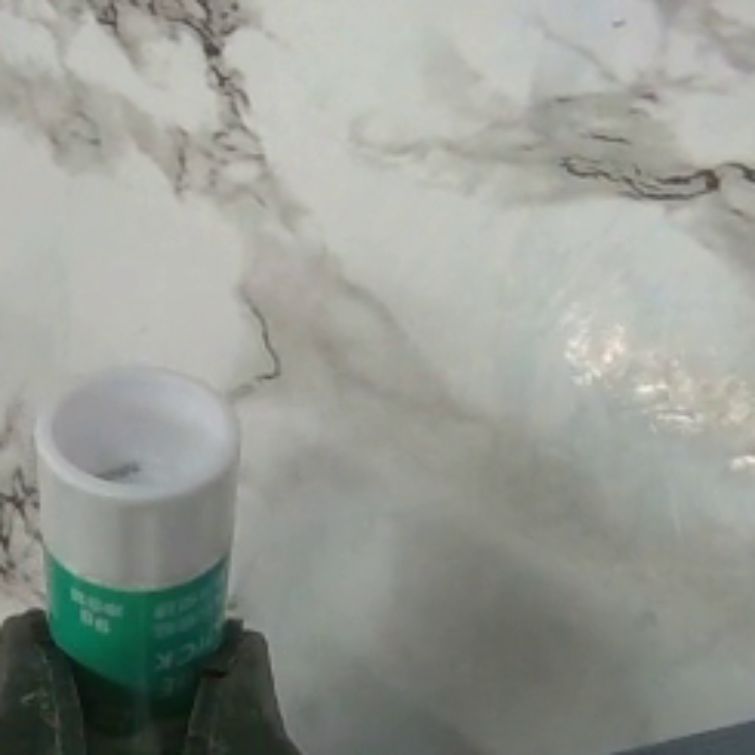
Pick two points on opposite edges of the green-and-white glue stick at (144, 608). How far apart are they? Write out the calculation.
Physical span ≈ 1.7 cm
Endpoints: (50, 608), (223, 608)
Span in the image = 223 - 50 = 173 px
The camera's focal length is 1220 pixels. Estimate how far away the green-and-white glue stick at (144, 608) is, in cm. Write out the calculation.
Depth = focal length × physical span / span in the image = 1220 × 1.7 / 173 = 12.0 cm
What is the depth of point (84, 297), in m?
0.22
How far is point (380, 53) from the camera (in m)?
0.18
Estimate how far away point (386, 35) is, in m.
0.18
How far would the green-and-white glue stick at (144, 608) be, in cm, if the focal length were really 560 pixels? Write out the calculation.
Depth = focal length × physical span / span in the image = 560 × 1.7 / 173 = 5.5 cm
